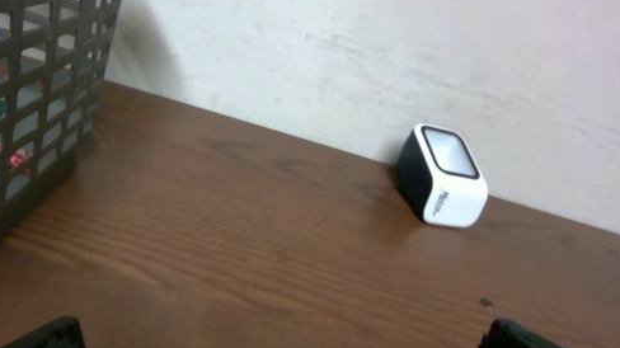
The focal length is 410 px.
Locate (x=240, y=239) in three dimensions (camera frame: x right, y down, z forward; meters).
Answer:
(-0.065, 0.061, 0.380)

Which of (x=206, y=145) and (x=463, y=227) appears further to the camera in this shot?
(x=463, y=227)

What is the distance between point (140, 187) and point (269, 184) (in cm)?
14.8

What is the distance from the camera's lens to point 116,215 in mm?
350

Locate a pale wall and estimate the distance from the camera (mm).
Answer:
[404, 42], 574 mm

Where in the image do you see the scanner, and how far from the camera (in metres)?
(445, 175), 0.516 metres

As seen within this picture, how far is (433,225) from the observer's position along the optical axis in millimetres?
537

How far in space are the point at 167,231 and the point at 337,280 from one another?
16.0 centimetres

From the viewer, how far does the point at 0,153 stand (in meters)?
0.223

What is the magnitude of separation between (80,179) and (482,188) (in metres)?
0.460

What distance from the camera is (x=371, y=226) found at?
482 mm

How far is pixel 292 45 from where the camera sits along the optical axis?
57.0 centimetres

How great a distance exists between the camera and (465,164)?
1.816 feet

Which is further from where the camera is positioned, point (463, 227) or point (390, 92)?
point (390, 92)

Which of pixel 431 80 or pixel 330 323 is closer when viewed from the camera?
pixel 330 323

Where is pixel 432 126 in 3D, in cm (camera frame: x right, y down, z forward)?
(16.6, -6.4, 58.0)

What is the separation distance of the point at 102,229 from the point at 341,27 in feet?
1.298

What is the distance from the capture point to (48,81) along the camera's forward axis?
0.249 meters

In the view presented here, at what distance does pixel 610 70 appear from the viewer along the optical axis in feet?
1.976
